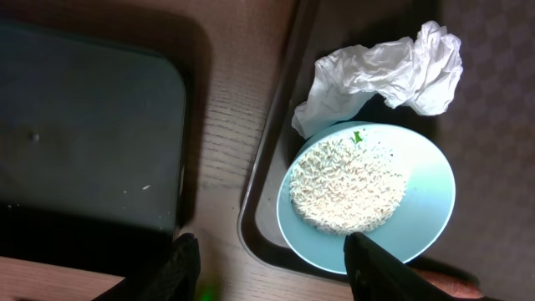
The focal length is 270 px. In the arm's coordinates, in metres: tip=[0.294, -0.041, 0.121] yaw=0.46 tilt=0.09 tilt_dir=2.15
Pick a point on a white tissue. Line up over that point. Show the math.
White tissue: pixel (410, 70)
Spot straight below the gripper: (270, 135)
Error right in the image: about 0.083 m
Error up in the image: about 0.054 m
Image right, in the arm's axes = (cos(yaw), sin(yaw)) = (cos(0.46), sin(0.46)) = (0.896, 0.444)
Image up, in the arm's axes = (-sin(yaw), cos(yaw)) = (-0.444, 0.896)
Move = error right * image right + error up * image up = 0.083 * (0.896, 0.444) + 0.054 * (-0.444, 0.896) = (0.050, 0.085) m
Target = tip + move = (0.294, -0.041) + (0.050, 0.085) = (0.344, 0.044) m
Distance to move = sqrt(0.050^2 + 0.085^2) = 0.099 m
Lined up before moving (within 0.02 m)? 0.099 >= 0.02, so no
